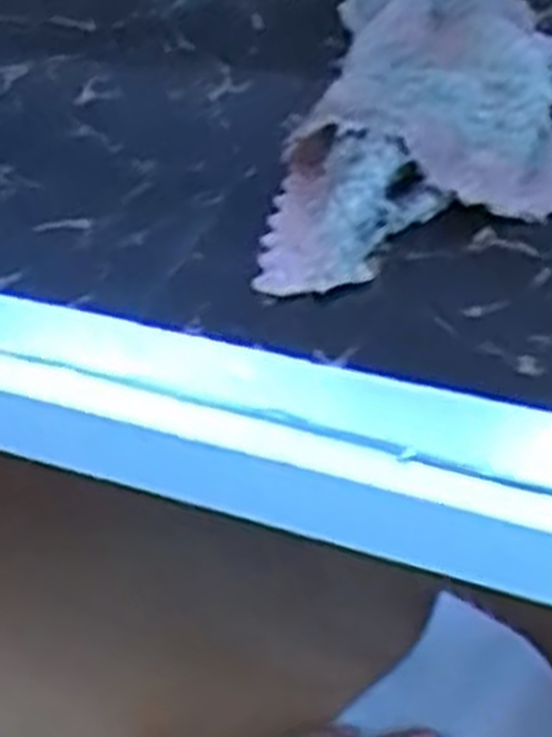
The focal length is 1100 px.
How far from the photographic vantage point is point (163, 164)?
36.0cm

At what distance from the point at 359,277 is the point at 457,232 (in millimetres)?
37

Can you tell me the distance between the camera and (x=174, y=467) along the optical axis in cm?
27.3

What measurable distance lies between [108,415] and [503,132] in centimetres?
14.7

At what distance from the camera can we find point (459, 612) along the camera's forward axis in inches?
22.30

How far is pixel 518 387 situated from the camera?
0.921 feet

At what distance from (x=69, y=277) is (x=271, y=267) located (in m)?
0.06

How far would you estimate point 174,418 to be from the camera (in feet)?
0.89

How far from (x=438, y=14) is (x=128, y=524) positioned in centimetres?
31.1

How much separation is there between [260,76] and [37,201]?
98mm

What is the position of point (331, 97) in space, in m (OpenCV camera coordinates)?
(0.014, -0.075, 0.327)

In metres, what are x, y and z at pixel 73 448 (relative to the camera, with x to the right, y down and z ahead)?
(-0.052, 0.020, 0.279)

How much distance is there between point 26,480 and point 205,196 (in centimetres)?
30.2

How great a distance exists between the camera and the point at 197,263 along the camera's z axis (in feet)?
1.05

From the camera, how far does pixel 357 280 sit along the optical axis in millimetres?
310

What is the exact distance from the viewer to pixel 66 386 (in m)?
0.28

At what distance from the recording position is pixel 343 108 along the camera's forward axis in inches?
12.72

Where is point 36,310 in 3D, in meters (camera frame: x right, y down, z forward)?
(-0.065, -0.015, 0.299)
